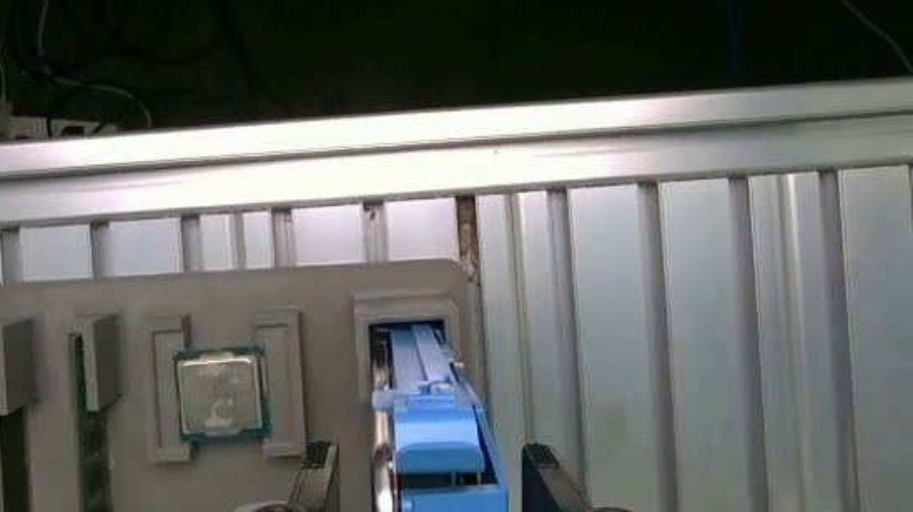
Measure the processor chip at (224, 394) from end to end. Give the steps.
Real size ≈ 3.5 cm
Opposite edges: (178, 398), (264, 391)
Size in pixels = √((264 − 178)² + (398 − 391)²) = 86 px
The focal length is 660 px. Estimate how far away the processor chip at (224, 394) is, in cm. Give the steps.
Depth = focal length × real size / size in pixels = 660 × 3.5 / 86 = 26.9 cm
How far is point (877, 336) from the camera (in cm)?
28.7
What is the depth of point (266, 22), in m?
1.123
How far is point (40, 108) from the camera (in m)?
1.124
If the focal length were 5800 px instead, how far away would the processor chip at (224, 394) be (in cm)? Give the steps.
Depth = focal length × real size / size in pixels = 5800 × 3.5 / 86 = 236.0 cm
